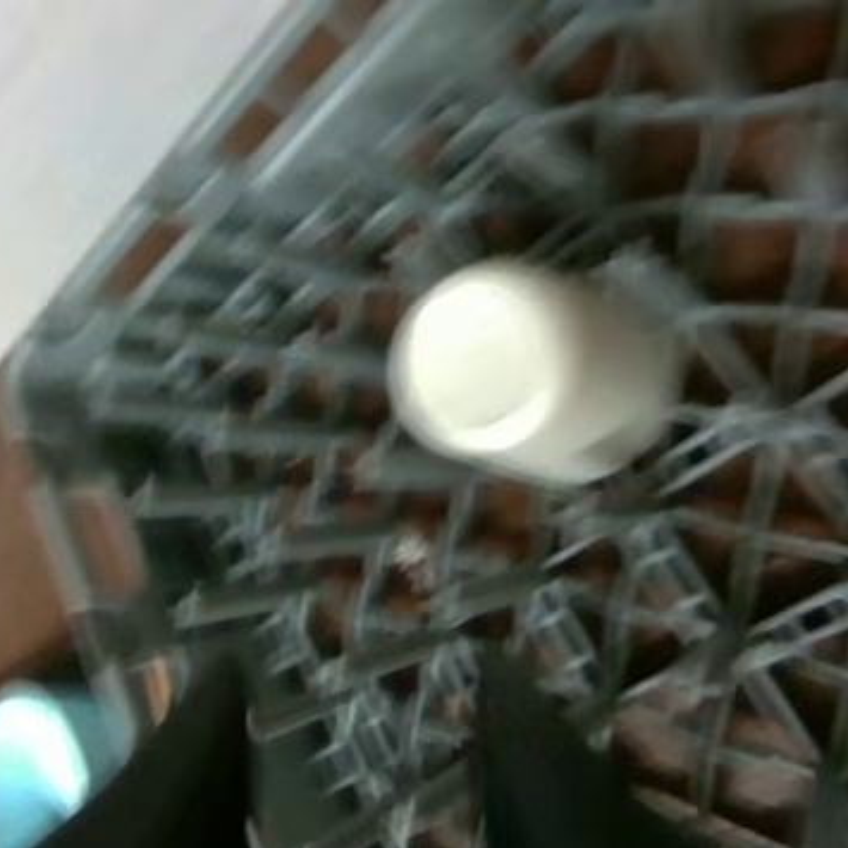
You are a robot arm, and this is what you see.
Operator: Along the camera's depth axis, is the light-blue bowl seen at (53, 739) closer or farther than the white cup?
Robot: Farther
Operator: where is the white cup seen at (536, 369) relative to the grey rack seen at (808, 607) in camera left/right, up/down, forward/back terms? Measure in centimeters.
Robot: Left 10.1 centimetres, up 7.7 centimetres and back 4.0 centimetres
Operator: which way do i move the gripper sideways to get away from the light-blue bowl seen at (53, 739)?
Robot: Right
